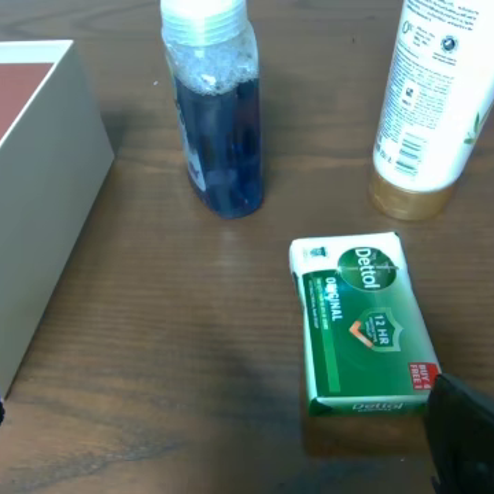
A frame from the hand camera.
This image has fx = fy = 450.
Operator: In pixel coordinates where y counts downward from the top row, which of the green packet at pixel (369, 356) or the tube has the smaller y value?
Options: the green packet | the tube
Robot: the tube
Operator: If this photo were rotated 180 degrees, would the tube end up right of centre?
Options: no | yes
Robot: no
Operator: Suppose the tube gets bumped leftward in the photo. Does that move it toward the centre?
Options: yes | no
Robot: yes
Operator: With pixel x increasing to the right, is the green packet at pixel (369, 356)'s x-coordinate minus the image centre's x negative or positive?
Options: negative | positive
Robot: positive
